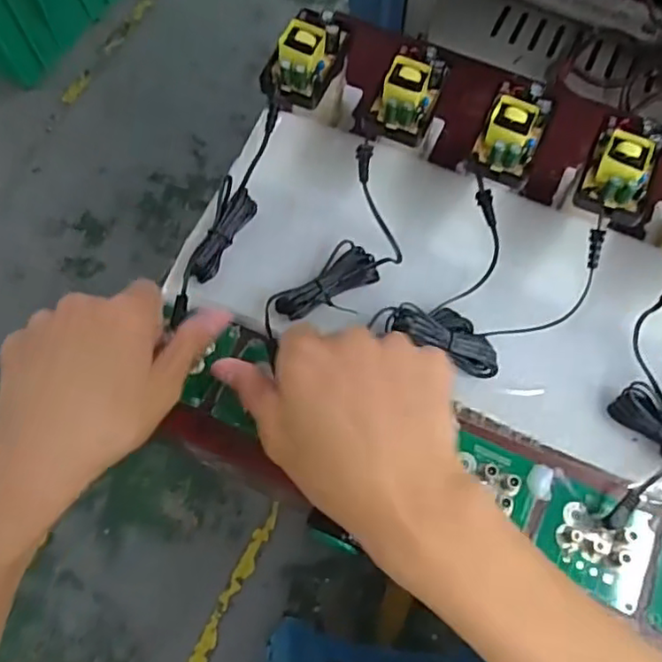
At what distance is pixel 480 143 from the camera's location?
0.397m

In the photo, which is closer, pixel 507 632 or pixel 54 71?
pixel 507 632

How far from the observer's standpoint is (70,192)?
62.04 inches

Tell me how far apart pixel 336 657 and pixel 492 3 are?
98.4cm

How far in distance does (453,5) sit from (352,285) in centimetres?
39.1

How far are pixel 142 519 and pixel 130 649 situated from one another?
0.683 ft

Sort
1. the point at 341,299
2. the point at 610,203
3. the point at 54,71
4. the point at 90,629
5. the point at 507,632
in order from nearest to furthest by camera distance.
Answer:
the point at 507,632 < the point at 610,203 < the point at 341,299 < the point at 90,629 < the point at 54,71

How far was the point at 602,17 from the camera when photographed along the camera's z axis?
0.604 m

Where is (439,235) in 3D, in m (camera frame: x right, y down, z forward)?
(0.082, -0.072, 0.465)

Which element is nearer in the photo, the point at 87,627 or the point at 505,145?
the point at 505,145

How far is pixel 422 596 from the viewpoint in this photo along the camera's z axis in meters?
0.273

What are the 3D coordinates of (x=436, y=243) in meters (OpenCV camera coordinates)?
(0.080, -0.066, 0.463)

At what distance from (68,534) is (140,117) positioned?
45.09 inches

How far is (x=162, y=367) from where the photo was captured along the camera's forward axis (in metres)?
0.351

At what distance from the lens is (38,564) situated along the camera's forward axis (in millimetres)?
1069

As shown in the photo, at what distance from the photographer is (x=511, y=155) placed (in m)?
0.384

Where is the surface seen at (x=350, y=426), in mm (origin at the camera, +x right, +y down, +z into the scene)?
(9, 45, 290)

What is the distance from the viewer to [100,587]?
1076mm

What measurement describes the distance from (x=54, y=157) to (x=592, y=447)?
1500 millimetres

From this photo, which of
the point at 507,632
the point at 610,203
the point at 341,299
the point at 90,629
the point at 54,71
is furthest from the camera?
the point at 54,71

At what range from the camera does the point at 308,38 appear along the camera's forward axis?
1.347ft

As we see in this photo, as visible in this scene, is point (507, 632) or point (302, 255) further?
point (302, 255)

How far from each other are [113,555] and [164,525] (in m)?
0.100
